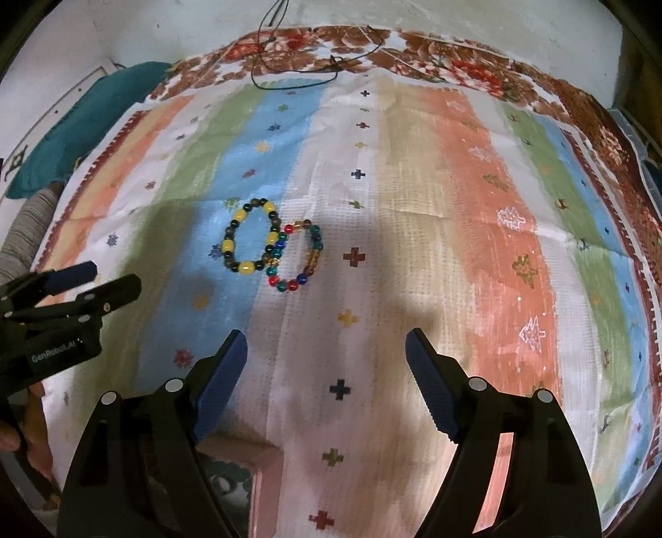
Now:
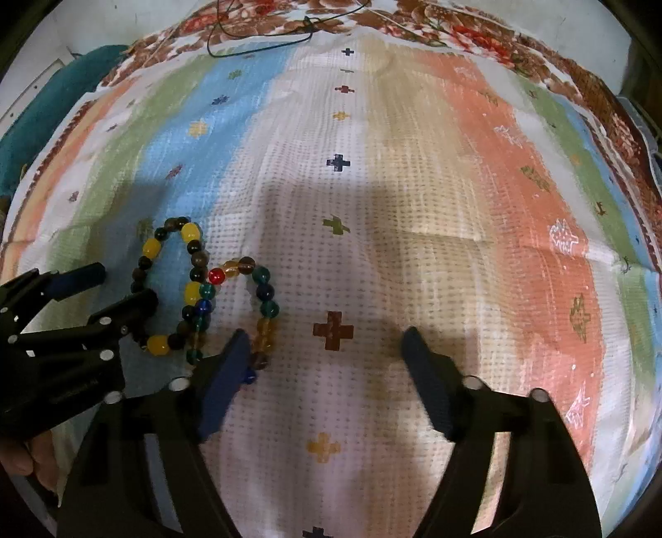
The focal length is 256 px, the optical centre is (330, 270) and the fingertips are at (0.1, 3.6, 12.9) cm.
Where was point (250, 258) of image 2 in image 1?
[309, 220]
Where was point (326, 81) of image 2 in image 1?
[350, 118]
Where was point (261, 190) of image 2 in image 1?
[313, 187]
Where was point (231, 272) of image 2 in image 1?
[298, 226]
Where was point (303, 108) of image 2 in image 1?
[335, 138]
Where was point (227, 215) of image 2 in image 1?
[293, 199]
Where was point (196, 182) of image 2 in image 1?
[270, 180]
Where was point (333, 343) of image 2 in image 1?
[354, 263]
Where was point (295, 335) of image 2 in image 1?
[333, 259]
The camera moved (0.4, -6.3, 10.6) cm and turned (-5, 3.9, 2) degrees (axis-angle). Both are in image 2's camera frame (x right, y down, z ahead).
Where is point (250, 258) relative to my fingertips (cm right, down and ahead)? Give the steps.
Same point in image 1: (309, 220)
Lens distortion: small
Without the rotation = (309, 220) rotated by (5, -3.9, -2) degrees = (288, 197)
Shift in y = 197 - 258 = -61 px
Pixels from centre = 197 - 270 = -73 px
Depth = (focal length * move down - pixels from centre * move ahead) / shift = (256 * (-6.3) - (-73) * 10.6) / (-61) = (-1612.8 - (-773.8)) / (-61) = -839 / (-61) = 13.8 cm
Right of the camera = (x - centre x) * depth / focal length = (250 - 330) * 13.8 / 256 = -4.3 cm
Down from the camera = (y - centre y) * depth / focal length = (258 - 270) * 13.8 / 256 = -0.6 cm
Offset = (right, down, depth) - fingertips = (-4.3, -0.6, 13.8) - (0.1, 3.6, 12.9) = (-4.4, -4.2, 0.9) cm
Would closing now pinch that exact spot? no
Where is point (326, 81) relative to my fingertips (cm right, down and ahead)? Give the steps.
Same point in image 1: (350, 118)
Lens distortion: too large to triangulate
Depth ~ 21.8 cm
Right of the camera ~ -0.4 cm
Down from the camera ~ -20.2 cm
Offset = (right, down, depth) - fingertips = (-0.4, -20.2, 21.8) - (0.1, 3.6, 12.9) = (-0.5, -23.8, 8.9) cm
Would closing now pinch that exact spot? no
